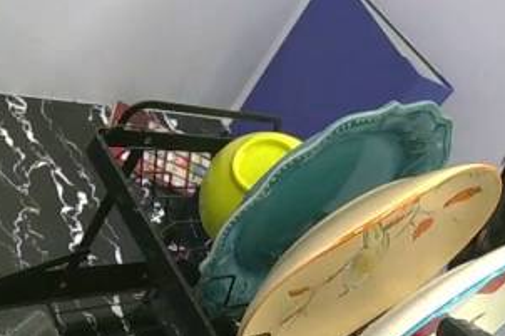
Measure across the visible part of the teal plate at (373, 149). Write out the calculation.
True span ≈ 17.7 cm
Edges: (201, 274), (438, 108)
Span in the image = √((438 - 201)² + (274 - 108)²) = 289 px
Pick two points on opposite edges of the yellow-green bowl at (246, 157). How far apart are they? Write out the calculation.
True span ≈ 8.6 cm
Edges: (199, 213), (273, 132)
Span in the image = √((273 - 199)² + (213 - 132)²) = 110 px
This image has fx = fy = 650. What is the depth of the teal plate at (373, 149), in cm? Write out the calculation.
Depth = focal length · true span / span in the image = 650 · 17.7 / 289 = 39.8 cm
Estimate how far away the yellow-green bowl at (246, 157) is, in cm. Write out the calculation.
Depth = focal length · true span / span in the image = 650 · 8.6 / 110 = 50.8 cm
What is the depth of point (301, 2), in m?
0.996
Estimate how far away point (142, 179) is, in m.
0.866
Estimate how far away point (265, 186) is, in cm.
35.8
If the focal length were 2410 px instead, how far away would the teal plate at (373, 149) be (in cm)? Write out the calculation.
Depth = focal length · true span / span in the image = 2410 · 17.7 / 289 = 147.6 cm
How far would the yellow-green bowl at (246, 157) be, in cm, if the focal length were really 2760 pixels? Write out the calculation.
Depth = focal length · true span / span in the image = 2760 · 8.6 / 110 = 215.8 cm
